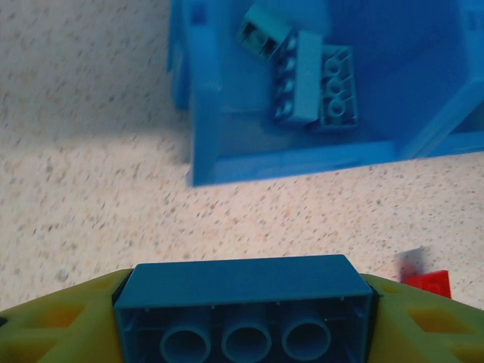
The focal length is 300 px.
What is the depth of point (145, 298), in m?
0.072
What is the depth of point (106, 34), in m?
0.208
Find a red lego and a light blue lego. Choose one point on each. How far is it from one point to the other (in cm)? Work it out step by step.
Red lego: pixel (435, 283), depth ≈ 24.5 cm
Light blue lego: pixel (262, 33), depth ≈ 21.0 cm
Offset in the image plane ≈ 24.2 cm
Depth offset = 24.5 - 21.0 = 3.5 cm
Total distance = √(offset in the image plane² + depth offset²) = √(24.2² + 3.5²) = 24.5 cm
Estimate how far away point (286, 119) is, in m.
0.218
